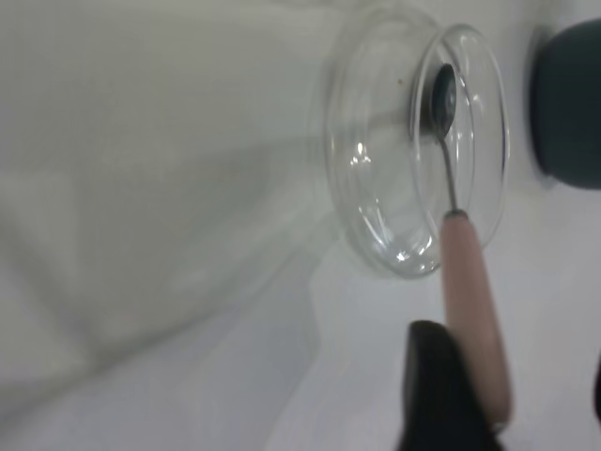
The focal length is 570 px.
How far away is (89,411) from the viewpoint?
0.12 m

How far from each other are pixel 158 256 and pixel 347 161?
7.9cm

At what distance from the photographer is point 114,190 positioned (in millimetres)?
122

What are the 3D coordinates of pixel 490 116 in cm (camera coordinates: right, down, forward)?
(8.9, -5.6, 28.2)

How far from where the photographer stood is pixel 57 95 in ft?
0.37

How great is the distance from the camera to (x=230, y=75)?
0.15 meters

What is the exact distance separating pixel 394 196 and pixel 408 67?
4.9 cm

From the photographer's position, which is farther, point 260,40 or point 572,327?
point 572,327

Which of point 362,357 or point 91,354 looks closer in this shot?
point 91,354

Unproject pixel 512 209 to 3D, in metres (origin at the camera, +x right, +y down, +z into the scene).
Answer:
(0.109, -0.012, 0.308)

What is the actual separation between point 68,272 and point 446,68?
170 millimetres

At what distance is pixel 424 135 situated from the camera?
225 mm

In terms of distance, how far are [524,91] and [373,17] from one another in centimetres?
15.1

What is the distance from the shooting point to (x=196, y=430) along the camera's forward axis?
0.14 metres

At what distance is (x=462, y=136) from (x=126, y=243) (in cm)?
17.7

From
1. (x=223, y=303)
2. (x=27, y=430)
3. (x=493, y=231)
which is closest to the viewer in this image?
(x=27, y=430)

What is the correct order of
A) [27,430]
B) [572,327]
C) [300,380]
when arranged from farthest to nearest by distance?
[572,327] → [300,380] → [27,430]

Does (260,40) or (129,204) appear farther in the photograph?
(260,40)

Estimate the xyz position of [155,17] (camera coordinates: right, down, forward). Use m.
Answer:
(-0.034, -0.048, 0.129)

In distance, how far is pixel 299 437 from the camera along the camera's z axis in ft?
0.57

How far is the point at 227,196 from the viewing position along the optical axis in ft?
0.48

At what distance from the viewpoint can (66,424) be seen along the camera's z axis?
11.6cm

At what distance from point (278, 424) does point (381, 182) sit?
9.0 cm
